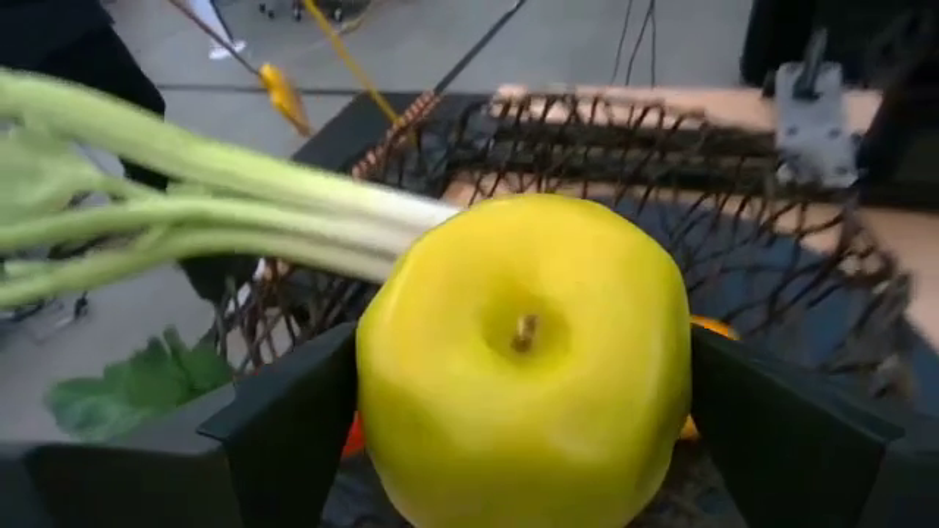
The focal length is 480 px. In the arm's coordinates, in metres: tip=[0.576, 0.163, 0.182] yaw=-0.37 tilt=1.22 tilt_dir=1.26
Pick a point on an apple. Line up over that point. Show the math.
Apple: at (524, 360)
Going straight down, the gripper lands at: (517, 351)
Gap right in the picture: about 0.003 m
Gap up in the picture: about -0.020 m
Picture right, in the arm's axes = (cos(yaw), sin(yaw)) = (cos(-0.37), sin(-0.37)) = (0.932, -0.362)
Picture up, in the arm's axes = (-sin(yaw), cos(yaw)) = (0.362, 0.932)
Move = gap right * picture right + gap up * picture up = 0.003 * (0.932, -0.362) + (-0.020) * (0.362, 0.932) = (-0.004, -0.020) m
Goal = tip + move = (0.576, 0.163) + (-0.004, -0.020) = (0.572, 0.143) m
Length of the move = sqrt((-0.004)^2 + (-0.020)^2) = 0.02040 m
Lined up before moving (within 0.02 m)? 0.02040 >= 0.02, so no
